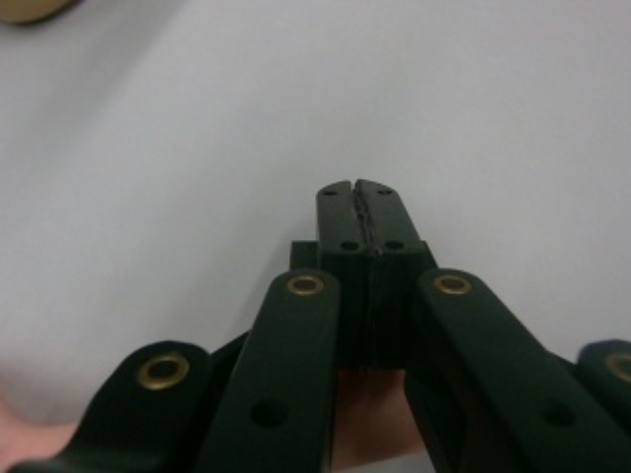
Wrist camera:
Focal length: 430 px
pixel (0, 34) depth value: 0.155 meters
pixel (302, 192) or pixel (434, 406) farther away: pixel (302, 192)
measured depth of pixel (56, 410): 0.112 meters
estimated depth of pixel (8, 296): 0.123 meters
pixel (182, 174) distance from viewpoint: 0.130 meters
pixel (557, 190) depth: 0.118 meters
